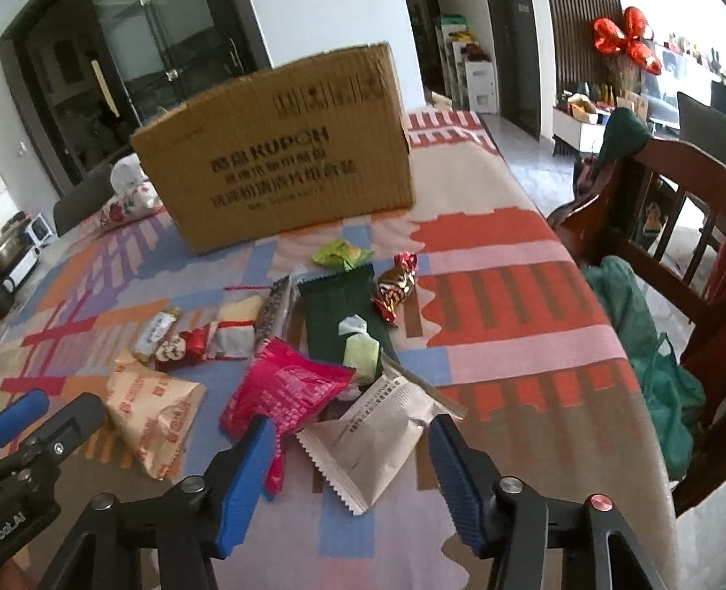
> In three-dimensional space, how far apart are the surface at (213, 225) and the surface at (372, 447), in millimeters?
Roughly 255 millimeters.
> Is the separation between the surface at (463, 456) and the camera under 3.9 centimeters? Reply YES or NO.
NO.
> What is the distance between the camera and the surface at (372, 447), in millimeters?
Roughly 128 millimeters.
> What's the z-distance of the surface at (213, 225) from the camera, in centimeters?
Roughly 29 centimeters.
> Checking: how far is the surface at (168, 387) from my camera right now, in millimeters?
Roughly 169 millimeters.
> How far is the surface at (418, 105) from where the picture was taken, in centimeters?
Roughly 126 centimeters.
